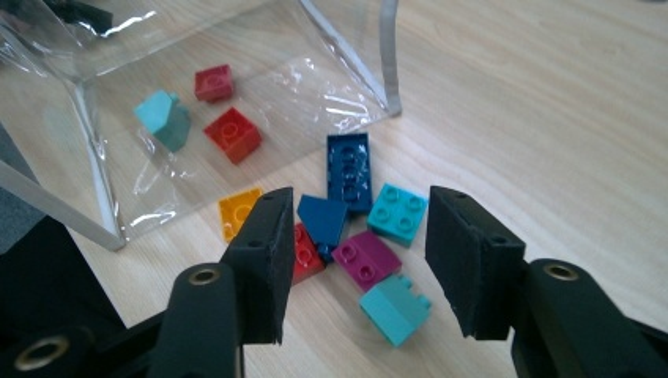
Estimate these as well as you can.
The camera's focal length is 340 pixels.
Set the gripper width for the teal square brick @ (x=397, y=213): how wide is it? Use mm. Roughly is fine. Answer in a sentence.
For the teal square brick @ (x=397, y=213), the width is 31 millimetres.
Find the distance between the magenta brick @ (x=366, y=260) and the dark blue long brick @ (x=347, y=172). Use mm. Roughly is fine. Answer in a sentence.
The estimated distance from the dark blue long brick @ (x=347, y=172) to the magenta brick @ (x=366, y=260) is 74 millimetres.
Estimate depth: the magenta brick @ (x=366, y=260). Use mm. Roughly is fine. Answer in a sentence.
The z-distance from the camera to the magenta brick @ (x=366, y=260) is 201 millimetres.
